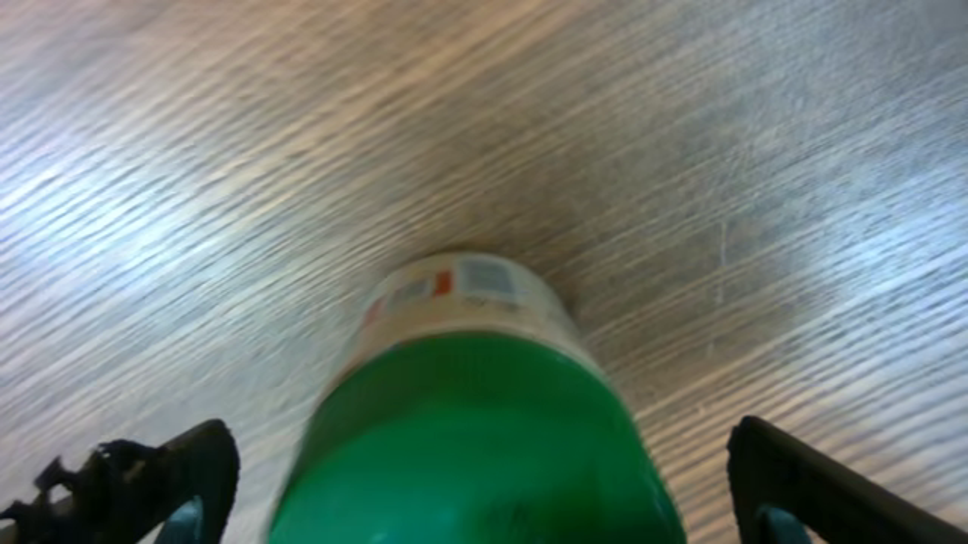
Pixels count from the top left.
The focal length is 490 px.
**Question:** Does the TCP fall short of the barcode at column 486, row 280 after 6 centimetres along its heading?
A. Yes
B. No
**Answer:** B

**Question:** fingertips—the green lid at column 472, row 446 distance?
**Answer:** 0.031 metres

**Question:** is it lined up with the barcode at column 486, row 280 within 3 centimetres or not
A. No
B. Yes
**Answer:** B

